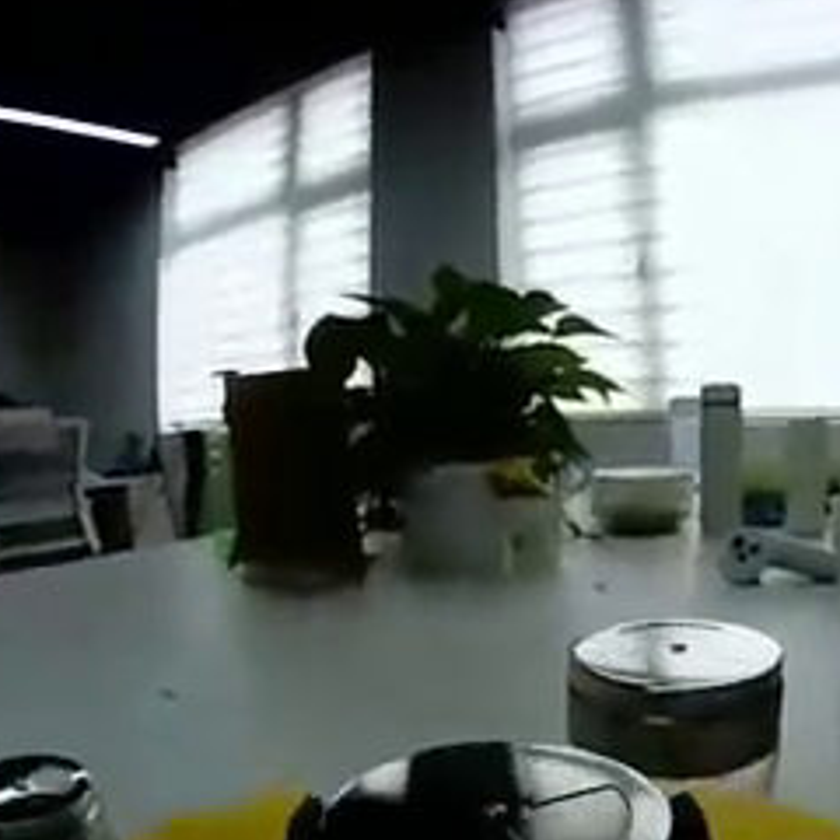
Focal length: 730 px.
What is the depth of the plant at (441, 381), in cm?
90.5
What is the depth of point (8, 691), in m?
0.44
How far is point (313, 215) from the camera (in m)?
3.33
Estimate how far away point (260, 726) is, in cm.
42.2
